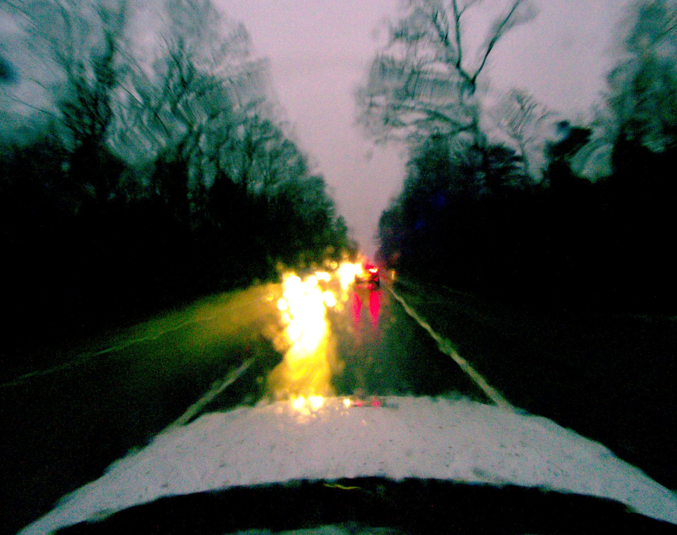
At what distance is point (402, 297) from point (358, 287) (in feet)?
22.7

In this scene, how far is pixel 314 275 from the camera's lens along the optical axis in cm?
2353

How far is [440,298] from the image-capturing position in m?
15.4

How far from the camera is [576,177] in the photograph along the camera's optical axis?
15.4 meters

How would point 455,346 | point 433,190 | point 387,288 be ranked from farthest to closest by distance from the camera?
point 433,190 → point 387,288 → point 455,346

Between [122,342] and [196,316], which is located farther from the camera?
[196,316]

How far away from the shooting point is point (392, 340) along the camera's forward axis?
6991 millimetres

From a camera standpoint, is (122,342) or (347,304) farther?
(347,304)

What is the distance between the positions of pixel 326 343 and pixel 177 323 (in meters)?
6.51

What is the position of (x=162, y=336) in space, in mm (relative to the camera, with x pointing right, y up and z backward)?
(-4336, -1678, -9162)

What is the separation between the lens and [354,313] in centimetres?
2158

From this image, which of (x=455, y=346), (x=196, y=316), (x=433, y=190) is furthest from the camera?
(x=433, y=190)

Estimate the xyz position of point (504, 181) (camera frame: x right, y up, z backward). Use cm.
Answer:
(1079, 551, -2224)

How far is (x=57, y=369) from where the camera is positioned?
6227mm

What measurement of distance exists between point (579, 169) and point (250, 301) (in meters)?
17.4

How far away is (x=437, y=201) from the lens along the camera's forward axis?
1178 inches

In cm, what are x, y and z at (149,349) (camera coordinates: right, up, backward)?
(-367, -158, -724)

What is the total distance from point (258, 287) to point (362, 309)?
15.0m

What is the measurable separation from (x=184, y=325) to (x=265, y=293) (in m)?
10.8

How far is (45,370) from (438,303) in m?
11.4

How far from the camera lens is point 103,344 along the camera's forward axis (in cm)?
832

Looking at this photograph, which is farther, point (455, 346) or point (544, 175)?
point (544, 175)

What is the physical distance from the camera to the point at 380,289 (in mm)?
21527
